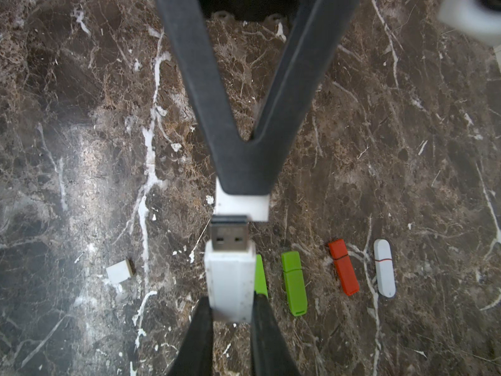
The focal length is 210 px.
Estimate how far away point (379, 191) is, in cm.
26.4
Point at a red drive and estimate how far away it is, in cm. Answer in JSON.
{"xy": [343, 266], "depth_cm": 23.3}
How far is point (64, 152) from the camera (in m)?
0.20
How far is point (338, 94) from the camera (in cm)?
27.1
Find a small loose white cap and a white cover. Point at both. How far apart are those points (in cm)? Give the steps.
Small loose white cap: at (118, 271), depth ≈ 19.2 cm
White cover: at (242, 203), depth ≈ 6.8 cm
Offset across the image ≈ 12.7 cm
Depth offset = 19.2 - 6.8 = 12.4 cm
Distance = √(offset across the image² + depth offset²) = √(12.7² + 12.4²) = 17.7 cm
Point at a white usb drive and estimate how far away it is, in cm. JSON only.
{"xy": [229, 279], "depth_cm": 7.8}
